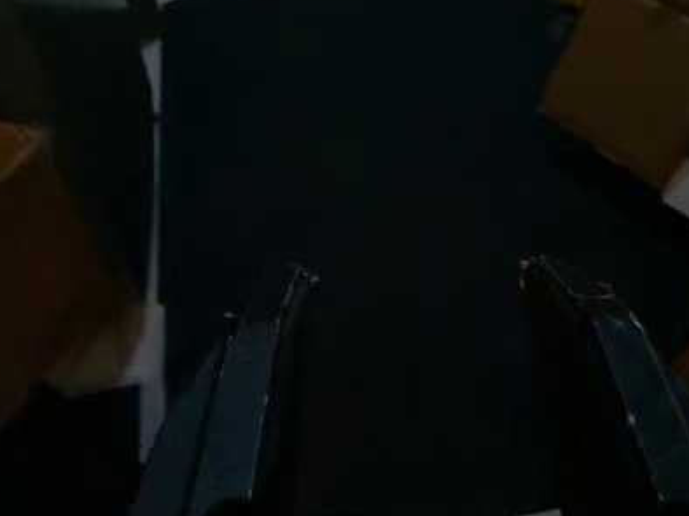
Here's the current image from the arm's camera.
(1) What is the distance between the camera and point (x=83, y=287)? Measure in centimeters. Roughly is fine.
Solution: 58 centimeters
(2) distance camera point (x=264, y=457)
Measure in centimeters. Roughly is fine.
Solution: 7 centimeters
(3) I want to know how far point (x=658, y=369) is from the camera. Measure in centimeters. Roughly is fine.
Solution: 8 centimeters
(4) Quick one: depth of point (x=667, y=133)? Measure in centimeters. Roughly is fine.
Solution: 103 centimeters
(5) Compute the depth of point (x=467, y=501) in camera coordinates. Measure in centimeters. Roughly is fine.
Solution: 87 centimeters
